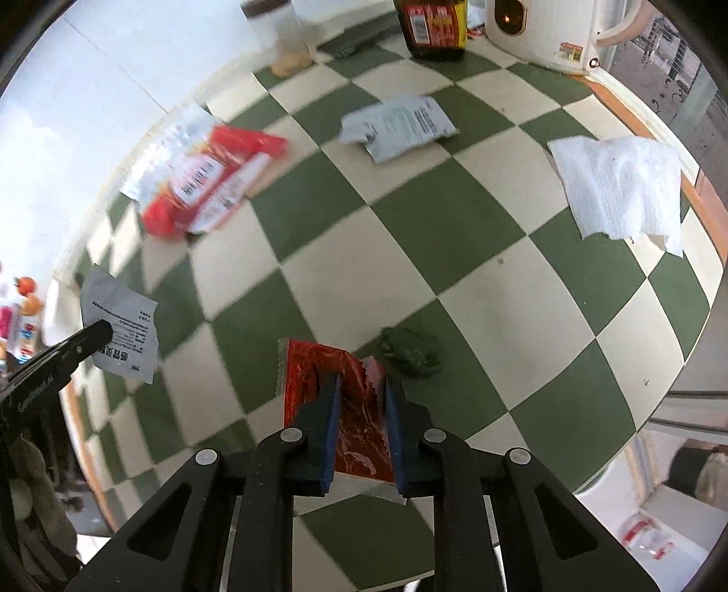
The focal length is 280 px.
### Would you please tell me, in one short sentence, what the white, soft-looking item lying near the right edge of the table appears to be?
It looks like a crumpled white tissue or paper napkin.

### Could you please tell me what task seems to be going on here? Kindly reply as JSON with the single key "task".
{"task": "picking up a packet from the table with a gripper"}

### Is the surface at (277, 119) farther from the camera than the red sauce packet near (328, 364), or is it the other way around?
the surface at (277, 119)

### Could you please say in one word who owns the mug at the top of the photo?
Unknown

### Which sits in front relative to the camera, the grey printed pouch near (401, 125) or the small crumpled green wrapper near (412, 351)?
the small crumpled green wrapper

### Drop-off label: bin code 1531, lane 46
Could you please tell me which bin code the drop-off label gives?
Bin code 1531.

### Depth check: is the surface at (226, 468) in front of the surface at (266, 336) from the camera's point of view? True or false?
true

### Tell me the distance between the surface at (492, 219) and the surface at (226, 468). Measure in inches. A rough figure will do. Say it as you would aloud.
eight inches

